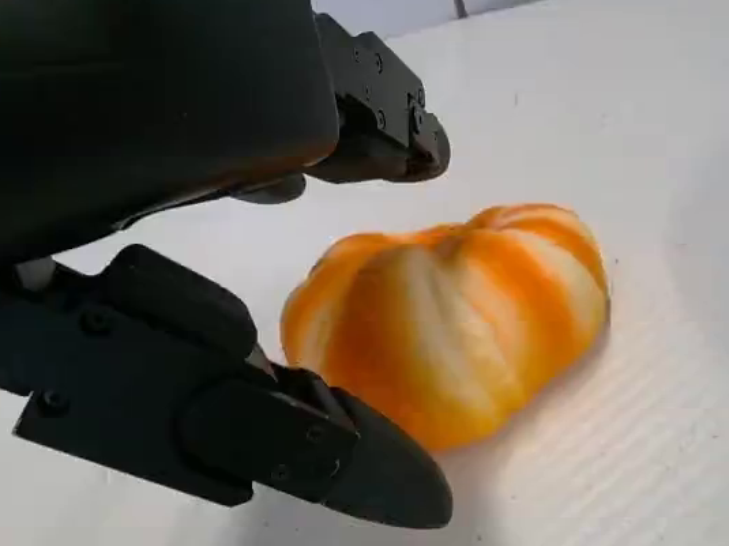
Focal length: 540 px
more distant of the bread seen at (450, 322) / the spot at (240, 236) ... spot at (240, 236)
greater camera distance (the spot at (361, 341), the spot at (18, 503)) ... spot at (18, 503)
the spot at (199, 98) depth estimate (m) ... 0.067
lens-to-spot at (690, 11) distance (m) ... 0.326
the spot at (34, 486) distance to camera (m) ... 0.231
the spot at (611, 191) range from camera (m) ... 0.234
